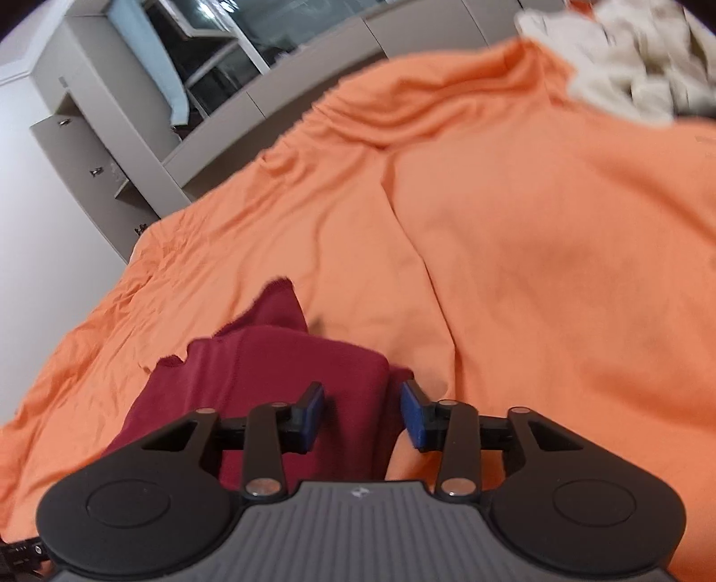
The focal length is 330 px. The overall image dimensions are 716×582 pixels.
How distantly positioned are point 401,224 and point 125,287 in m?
1.160

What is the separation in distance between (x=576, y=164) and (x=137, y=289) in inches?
50.35

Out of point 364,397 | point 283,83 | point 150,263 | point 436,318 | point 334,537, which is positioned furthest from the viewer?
point 283,83

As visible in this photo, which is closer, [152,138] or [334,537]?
[334,537]

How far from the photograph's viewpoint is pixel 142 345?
51.9 centimetres

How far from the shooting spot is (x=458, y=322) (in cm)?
18.3

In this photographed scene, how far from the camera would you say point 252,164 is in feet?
2.723

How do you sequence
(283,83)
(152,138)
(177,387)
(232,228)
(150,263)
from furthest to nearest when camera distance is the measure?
(152,138), (283,83), (150,263), (232,228), (177,387)

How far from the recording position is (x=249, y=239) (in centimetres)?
59.3

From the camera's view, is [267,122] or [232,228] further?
[267,122]

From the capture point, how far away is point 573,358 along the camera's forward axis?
133 millimetres

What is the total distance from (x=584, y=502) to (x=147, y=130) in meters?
2.338

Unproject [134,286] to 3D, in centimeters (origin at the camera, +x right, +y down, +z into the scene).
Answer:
(-83.4, -8.7, 100.5)

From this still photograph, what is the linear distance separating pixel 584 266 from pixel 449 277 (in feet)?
0.287

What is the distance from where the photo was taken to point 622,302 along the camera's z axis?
0.123 meters

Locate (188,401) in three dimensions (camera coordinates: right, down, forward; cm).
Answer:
(-12.0, 6.3, 20.1)

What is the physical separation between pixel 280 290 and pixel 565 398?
21.3cm

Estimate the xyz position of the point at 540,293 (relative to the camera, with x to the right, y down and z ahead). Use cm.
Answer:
(9.6, -0.9, 16.0)

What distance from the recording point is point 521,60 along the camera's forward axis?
1.275ft

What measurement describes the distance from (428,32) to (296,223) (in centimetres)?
138.4

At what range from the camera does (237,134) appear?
4.938ft

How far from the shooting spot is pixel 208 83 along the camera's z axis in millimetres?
1848
